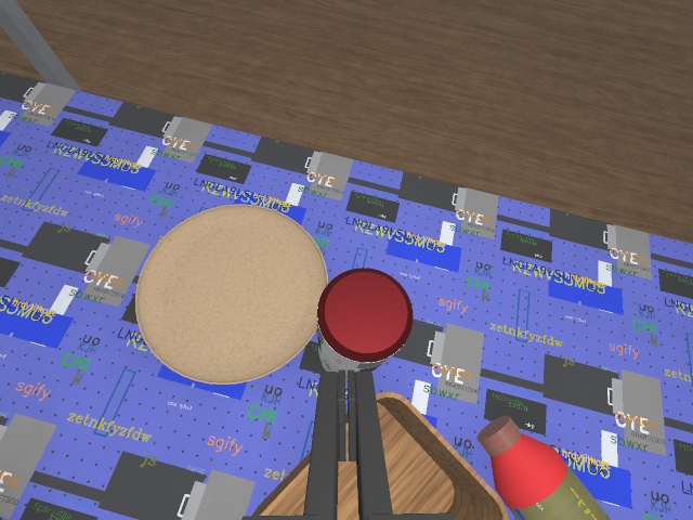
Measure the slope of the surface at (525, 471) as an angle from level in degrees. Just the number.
37
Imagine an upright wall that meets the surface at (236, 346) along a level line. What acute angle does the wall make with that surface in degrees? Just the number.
90
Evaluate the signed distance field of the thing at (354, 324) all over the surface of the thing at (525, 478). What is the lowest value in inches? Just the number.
4
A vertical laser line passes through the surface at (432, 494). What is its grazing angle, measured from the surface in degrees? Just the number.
90
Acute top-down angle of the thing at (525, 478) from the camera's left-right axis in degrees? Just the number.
55
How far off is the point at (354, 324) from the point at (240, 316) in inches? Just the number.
6
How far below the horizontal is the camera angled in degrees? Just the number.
67
